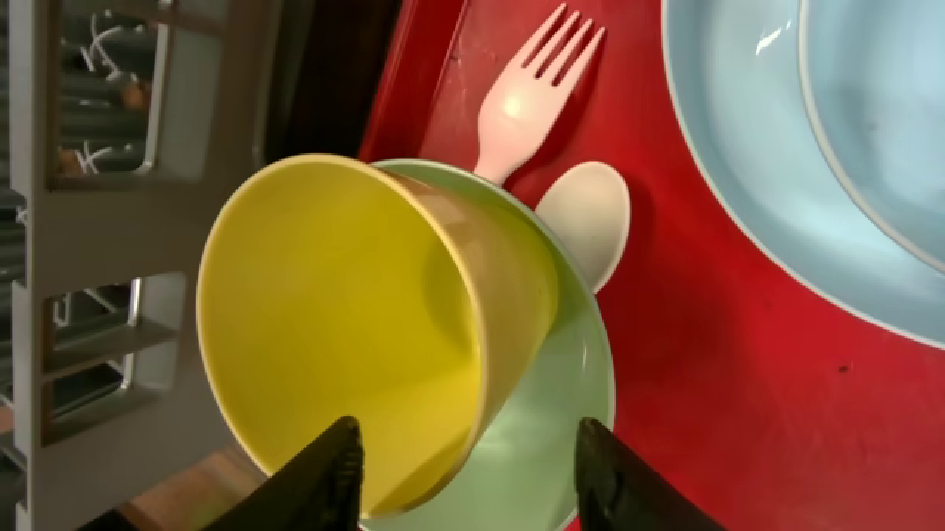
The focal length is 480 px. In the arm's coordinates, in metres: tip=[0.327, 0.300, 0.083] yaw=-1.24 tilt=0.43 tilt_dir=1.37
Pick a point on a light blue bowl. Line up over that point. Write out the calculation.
Light blue bowl: at (730, 37)
Going straight down, the gripper lands at: (558, 311)
Error right in the picture ≈ 0.045 m
Error up in the picture ≈ 0.089 m
Picture right, in the arm's axes = (cos(yaw), sin(yaw)) = (cos(-1.24), sin(-1.24)) = (0.325, -0.946)
Picture up, in the arm's axes = (-sin(yaw), cos(yaw)) = (0.946, 0.325)
Move = error right * picture right + error up * picture up = 0.045 * (0.325, -0.946) + 0.089 * (0.946, 0.325) = (0.099, -0.014) m
New position = tip + move = (0.327, 0.300) + (0.099, -0.014) = (0.426, 0.286) m
Length of the move = sqrt(0.099^2 + (-0.014)^2) = 0.100 m
Lined up already (within 0.02 m)? 0.100 >= 0.02, so no
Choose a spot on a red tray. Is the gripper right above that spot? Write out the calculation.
Red tray: at (783, 400)
Going straight down, the gripper lands at: (558, 311)
Error right in the picture ≈ 0.074 m
Error up in the picture ≈ -0.020 m
Picture right, in the arm's axes = (cos(yaw), sin(yaw)) = (cos(-1.24), sin(-1.24)) = (0.325, -0.946)
Picture up, in the arm's axes = (-sin(yaw), cos(yaw)) = (0.946, 0.325)
Move = error right * picture right + error up * picture up = 0.074 * (0.325, -0.946) + (-0.020) * (0.946, 0.325) = (0.005, -0.077) m
New position = tip + move = (0.327, 0.300) + (0.005, -0.077) = (0.332, 0.223) m
Length of the move = sqrt(0.005^2 + (-0.077)^2) = 0.077 m
Lined up (within 0.02 m)? 0.077 >= 0.02, so no
